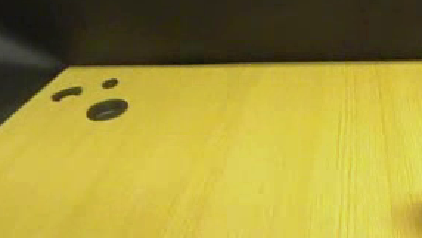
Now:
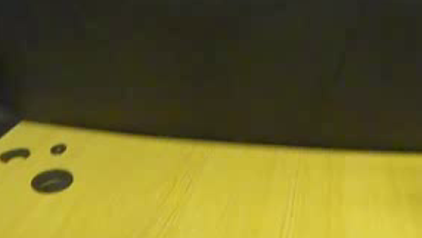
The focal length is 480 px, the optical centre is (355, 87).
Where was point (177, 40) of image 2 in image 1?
out of view
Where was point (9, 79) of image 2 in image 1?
[58, 24]
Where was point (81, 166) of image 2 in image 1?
[135, 94]
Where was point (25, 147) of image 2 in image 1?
[77, 85]
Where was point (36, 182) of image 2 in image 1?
[89, 113]
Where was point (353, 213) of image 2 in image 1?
[407, 109]
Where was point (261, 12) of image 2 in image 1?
out of view
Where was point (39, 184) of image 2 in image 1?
[92, 114]
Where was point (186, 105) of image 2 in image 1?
[237, 23]
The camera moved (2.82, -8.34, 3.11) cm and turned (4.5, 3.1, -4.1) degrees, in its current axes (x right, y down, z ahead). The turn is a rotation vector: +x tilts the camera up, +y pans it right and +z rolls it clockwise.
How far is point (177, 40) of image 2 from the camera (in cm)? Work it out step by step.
Same point in image 1: out of view, so can't triangulate
Estimated depth ≈ 50.0 cm
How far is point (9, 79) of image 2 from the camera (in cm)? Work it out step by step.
Same point in image 1: (58, 24)
Lens distortion: too large to triangulate
Estimated depth ≈ 52.3 cm
